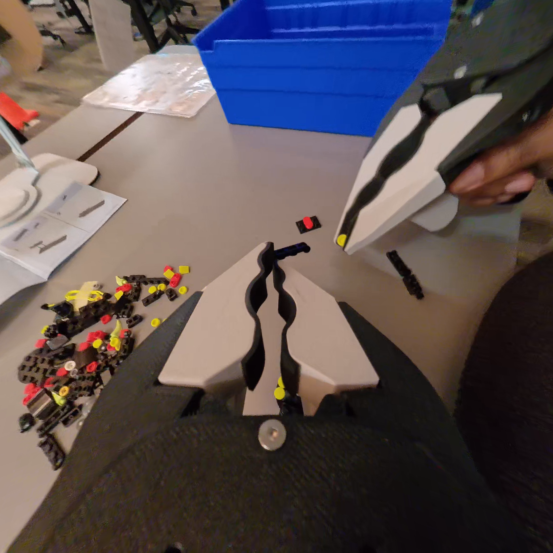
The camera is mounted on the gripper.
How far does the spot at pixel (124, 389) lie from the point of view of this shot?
62 millimetres
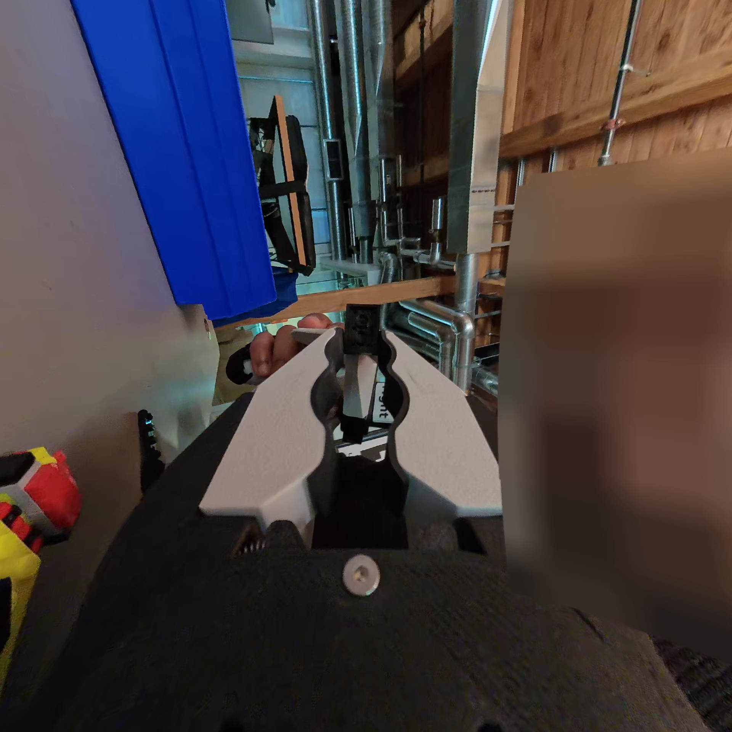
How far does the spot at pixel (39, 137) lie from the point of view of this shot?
142 millimetres
